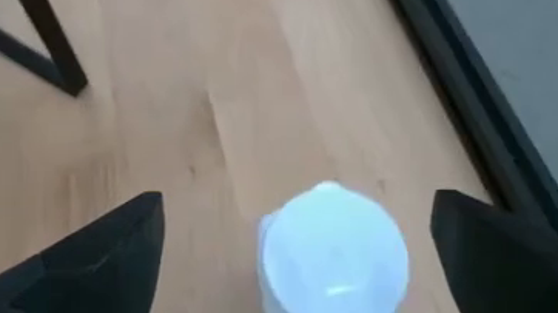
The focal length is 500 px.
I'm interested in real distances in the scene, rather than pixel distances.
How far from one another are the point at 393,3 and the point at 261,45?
0.083 meters

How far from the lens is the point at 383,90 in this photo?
26.0 cm

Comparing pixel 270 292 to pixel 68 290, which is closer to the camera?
pixel 68 290

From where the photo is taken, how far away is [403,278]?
132mm

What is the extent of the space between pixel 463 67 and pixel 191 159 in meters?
0.140

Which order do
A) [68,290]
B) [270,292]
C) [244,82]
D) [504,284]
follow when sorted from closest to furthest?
1. [68,290]
2. [504,284]
3. [270,292]
4. [244,82]

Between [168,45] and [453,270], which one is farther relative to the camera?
[168,45]

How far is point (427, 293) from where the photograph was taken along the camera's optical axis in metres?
0.214

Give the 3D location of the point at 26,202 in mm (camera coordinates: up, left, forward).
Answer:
(-21, 116, 222)

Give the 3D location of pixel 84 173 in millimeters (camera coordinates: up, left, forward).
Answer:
(-8, 92, 230)

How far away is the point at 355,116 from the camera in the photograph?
25.2cm

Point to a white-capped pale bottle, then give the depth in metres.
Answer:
(332, 276), 0.132 metres

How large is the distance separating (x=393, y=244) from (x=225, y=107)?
5.39 inches

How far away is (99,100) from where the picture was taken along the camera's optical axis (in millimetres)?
248

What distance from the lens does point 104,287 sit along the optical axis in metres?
0.074

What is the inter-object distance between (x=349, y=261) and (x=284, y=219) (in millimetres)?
20

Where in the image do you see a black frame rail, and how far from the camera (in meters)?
(449, 45), 0.252 meters

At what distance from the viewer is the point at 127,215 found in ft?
0.294

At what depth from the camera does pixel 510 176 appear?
221 millimetres
